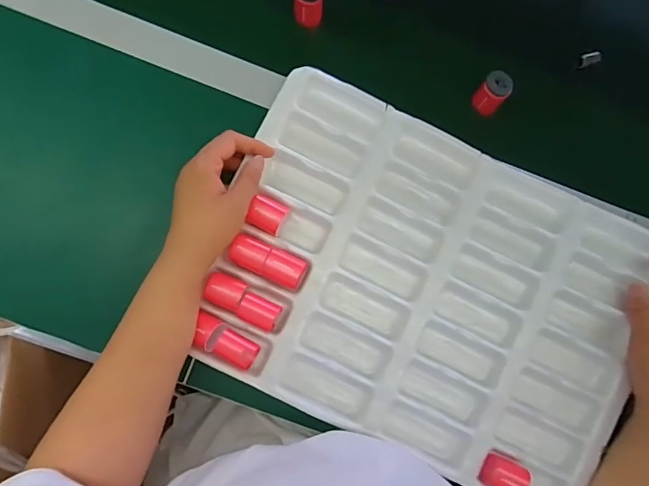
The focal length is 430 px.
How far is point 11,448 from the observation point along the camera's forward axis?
1.248 ft

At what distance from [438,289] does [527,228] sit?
0.115m

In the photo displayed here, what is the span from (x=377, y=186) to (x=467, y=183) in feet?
0.312

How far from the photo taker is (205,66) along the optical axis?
1.597 feet

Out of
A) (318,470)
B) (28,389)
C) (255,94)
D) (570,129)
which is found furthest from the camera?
(570,129)

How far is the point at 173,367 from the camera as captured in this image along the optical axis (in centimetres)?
38.8

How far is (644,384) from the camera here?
41.9cm

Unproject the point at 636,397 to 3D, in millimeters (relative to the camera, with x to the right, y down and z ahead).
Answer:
(315, 156, 423)

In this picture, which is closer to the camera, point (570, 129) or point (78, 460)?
point (78, 460)

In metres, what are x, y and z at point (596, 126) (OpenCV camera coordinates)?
(0.412, -0.175, 0.664)

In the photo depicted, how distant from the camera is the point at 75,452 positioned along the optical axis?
329mm

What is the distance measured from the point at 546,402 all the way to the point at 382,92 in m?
0.965

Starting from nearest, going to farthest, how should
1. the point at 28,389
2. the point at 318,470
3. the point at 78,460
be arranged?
the point at 318,470 → the point at 78,460 → the point at 28,389

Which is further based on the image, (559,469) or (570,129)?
(570,129)

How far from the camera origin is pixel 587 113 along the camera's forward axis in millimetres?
683

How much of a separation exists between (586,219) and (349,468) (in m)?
0.352

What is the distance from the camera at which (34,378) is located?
0.403 m

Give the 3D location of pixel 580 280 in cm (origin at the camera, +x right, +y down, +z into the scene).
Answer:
(26.7, 3.9, 44.8)

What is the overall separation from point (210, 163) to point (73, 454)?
0.263 m

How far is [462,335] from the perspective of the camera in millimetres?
443

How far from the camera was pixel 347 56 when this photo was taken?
125.1 cm

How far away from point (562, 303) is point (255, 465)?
0.348 m
